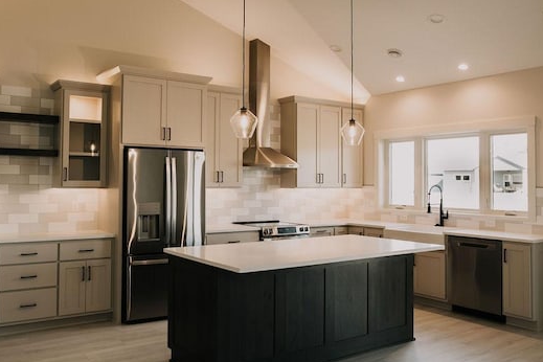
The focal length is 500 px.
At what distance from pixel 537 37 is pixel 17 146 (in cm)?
536

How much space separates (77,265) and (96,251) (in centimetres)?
22

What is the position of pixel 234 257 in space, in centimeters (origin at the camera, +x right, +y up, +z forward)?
(-26, -55, 353)

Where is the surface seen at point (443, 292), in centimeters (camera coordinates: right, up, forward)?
(196, -127, 581)

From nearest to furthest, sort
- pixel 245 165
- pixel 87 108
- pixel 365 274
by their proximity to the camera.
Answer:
pixel 365 274
pixel 87 108
pixel 245 165

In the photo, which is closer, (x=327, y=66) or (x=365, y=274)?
(x=365, y=274)

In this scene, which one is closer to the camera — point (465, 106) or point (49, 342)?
point (49, 342)

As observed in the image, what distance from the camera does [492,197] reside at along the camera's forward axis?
238 inches

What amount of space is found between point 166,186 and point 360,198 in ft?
11.1

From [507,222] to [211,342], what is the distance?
3.92m

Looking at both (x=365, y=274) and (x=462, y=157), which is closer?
(x=365, y=274)

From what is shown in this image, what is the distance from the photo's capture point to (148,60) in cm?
584

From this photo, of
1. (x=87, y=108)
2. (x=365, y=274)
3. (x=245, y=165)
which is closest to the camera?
(x=365, y=274)

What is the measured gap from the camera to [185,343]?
12.3 ft

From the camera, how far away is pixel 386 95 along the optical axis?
7.17 meters

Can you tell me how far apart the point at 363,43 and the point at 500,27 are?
1527 millimetres

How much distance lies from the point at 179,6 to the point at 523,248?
474 centimetres

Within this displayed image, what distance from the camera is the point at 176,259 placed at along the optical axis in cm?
395

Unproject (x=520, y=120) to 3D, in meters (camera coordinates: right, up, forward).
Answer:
(2.76, 0.67, 5.64)

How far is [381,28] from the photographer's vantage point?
559 centimetres

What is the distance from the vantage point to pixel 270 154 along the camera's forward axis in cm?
644

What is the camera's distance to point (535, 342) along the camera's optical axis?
4.70 metres

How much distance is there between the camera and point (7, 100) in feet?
16.2
